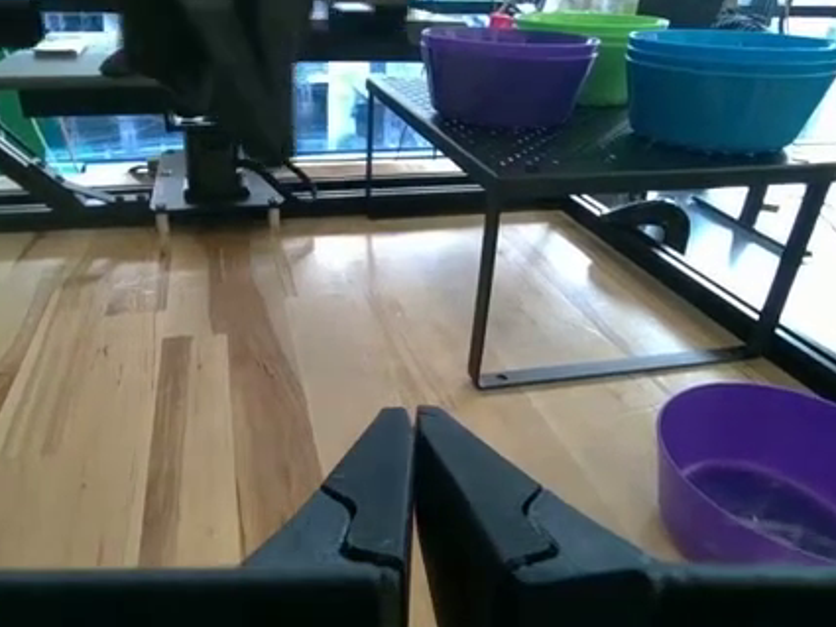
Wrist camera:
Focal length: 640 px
Given a maximum jaw aperture of 8cm, is the blue bowl seen at (713, 113) narrow enough to be grasped between the jaws? Yes
relative to the blue bowl seen at (713, 113), is the purple plastic bowl seen at (797, 486) down or up in the photo down
